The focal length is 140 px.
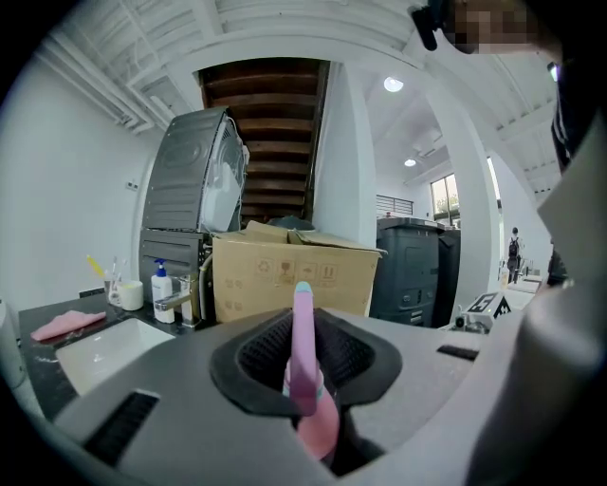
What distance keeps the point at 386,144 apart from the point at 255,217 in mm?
5615

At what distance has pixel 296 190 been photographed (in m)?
2.162

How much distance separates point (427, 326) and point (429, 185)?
7.742m

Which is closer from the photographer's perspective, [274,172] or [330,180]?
[330,180]

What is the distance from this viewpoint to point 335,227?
104.3 cm

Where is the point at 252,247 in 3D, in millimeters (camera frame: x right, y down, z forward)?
(-141, 15, 386)

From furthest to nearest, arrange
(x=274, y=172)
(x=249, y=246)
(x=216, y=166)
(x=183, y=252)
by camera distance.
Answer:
(x=274, y=172), (x=216, y=166), (x=183, y=252), (x=249, y=246)

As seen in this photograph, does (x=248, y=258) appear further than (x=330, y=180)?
No

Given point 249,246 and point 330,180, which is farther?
point 330,180

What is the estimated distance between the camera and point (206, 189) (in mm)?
681

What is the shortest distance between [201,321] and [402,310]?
1031 mm

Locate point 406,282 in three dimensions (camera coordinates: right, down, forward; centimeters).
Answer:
(63.3, 24.9, 75.4)

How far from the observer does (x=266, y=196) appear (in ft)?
7.699

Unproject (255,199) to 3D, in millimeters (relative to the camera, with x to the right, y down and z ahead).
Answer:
(-820, -724, 2335)

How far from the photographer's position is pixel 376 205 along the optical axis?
2.168ft

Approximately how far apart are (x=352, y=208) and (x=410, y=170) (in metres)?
7.303

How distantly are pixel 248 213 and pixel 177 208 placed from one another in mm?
1932

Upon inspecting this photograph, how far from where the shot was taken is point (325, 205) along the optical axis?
1.411 meters

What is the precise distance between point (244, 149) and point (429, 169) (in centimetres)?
750.3

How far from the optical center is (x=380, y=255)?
414 mm

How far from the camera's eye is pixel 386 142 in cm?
437.0

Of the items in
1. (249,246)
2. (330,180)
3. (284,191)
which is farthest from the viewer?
(284,191)

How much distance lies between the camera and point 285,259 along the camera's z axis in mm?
390
